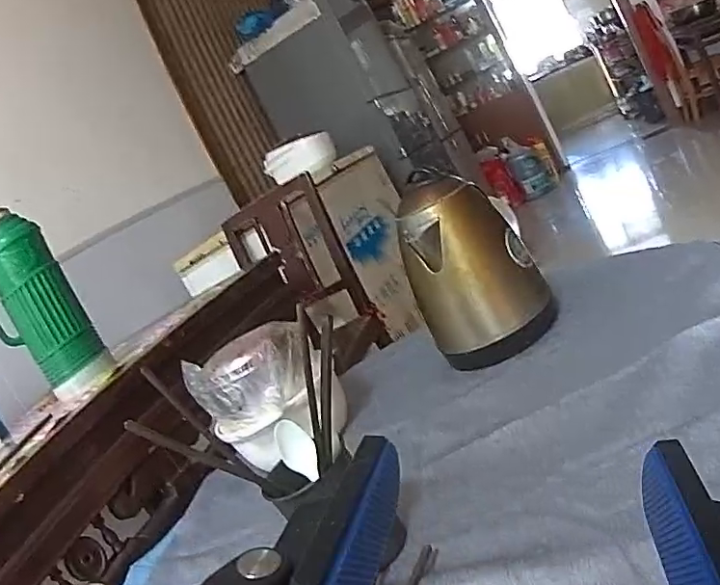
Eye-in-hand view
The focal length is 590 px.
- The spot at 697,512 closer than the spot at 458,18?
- Yes.
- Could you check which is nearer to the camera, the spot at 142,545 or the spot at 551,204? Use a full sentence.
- Between the spot at 551,204 and the spot at 142,545, the nearer to the camera turns out to be the spot at 142,545.
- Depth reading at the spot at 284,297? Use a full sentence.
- The distance between the camera and the spot at 284,297 comes out to 1.20 m.
